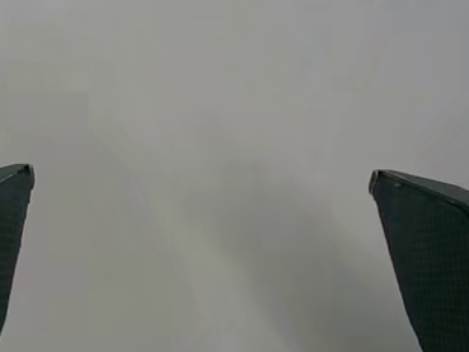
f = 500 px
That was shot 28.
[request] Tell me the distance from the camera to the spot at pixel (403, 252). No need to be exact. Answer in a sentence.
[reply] In this image, the depth of the spot at pixel (403, 252) is roughly 4 inches.
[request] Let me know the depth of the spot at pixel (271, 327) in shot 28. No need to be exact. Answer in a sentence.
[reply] The spot at pixel (271, 327) in shot 28 appears at a camera distance of 5 inches.
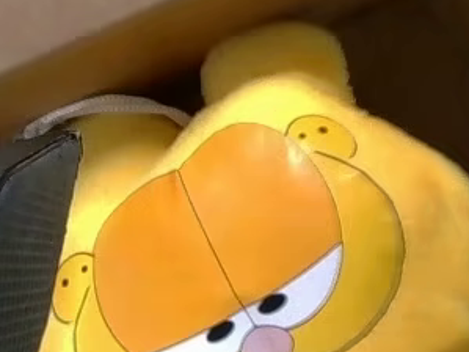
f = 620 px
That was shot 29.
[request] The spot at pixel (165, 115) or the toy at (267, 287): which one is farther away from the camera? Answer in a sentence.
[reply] Between the spot at pixel (165, 115) and the toy at (267, 287), the object deeper in the scene is the spot at pixel (165, 115).
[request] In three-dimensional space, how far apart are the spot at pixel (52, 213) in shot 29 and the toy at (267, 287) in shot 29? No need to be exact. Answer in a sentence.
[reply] From the spot at pixel (52, 213) in shot 29 to the toy at (267, 287) in shot 29 it is 2 inches.
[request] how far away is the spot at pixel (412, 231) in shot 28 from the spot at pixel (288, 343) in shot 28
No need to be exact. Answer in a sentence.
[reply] The spot at pixel (412, 231) in shot 28 lies at a distance from the spot at pixel (288, 343) in shot 28 of about 2 inches.
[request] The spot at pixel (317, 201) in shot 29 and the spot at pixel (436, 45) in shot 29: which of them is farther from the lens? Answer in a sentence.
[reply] Of the spot at pixel (317, 201) in shot 29 and the spot at pixel (436, 45) in shot 29, the more remote from the camera is the spot at pixel (436, 45) in shot 29.
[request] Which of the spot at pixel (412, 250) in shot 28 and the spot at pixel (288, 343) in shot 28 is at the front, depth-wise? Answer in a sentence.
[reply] Looking at the spot at pixel (412, 250) in shot 28 and the spot at pixel (288, 343) in shot 28, what sits nearer the lens is the spot at pixel (412, 250) in shot 28.
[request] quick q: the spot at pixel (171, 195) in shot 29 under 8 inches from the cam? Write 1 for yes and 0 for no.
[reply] 1
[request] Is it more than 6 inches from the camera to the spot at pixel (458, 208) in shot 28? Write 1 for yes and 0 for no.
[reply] 0
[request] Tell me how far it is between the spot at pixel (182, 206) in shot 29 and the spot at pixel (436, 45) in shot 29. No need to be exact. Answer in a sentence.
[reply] The vector from the spot at pixel (182, 206) in shot 29 to the spot at pixel (436, 45) in shot 29 has a length of 4 inches.
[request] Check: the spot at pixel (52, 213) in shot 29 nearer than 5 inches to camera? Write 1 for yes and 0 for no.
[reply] 1
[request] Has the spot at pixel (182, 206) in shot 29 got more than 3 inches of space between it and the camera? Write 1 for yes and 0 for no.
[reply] 1
